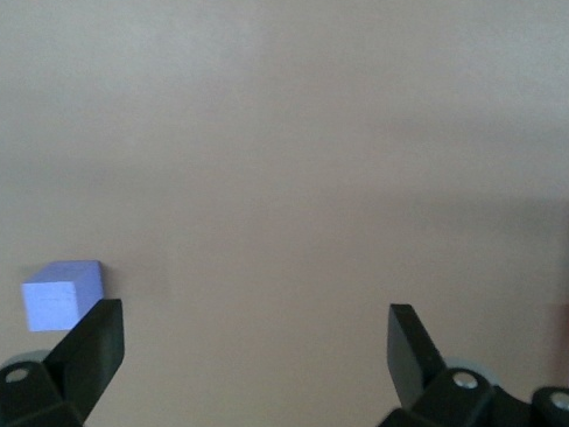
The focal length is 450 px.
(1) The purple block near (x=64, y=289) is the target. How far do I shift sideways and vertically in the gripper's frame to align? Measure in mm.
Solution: Move the gripper 233 millimetres left and 115 millimetres down.
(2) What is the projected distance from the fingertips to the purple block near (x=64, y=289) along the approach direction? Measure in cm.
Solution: 32.3 centimetres along the approach axis.
